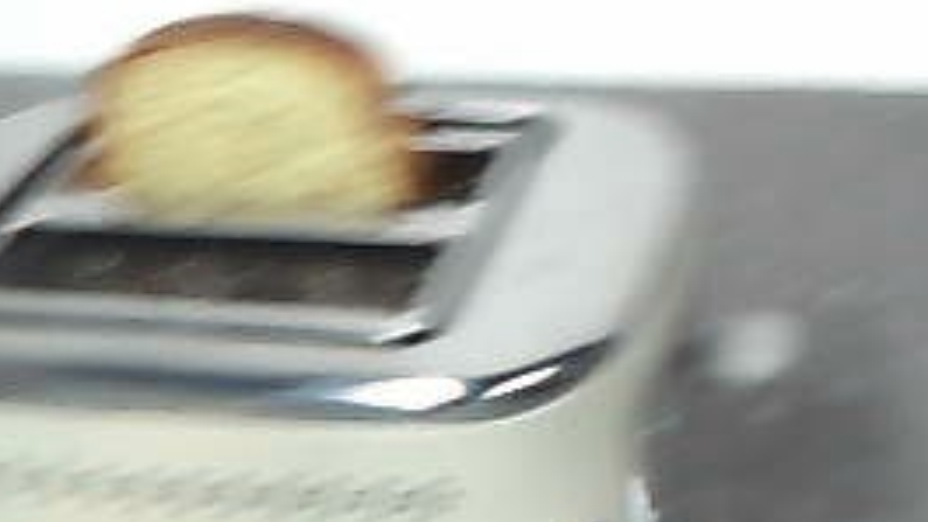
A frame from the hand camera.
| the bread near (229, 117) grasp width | 6cm |
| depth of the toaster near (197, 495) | 41cm |
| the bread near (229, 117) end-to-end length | 9cm |
